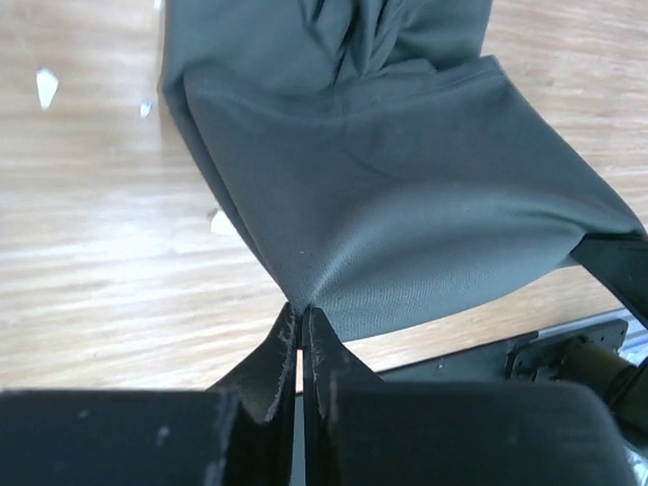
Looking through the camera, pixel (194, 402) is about 3 cm away.
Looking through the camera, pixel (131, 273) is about 27 cm away.
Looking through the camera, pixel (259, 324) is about 33 cm away.
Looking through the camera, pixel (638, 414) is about 42 cm away.
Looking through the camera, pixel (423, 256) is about 19 cm away.
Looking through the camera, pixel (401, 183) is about 22 cm away.
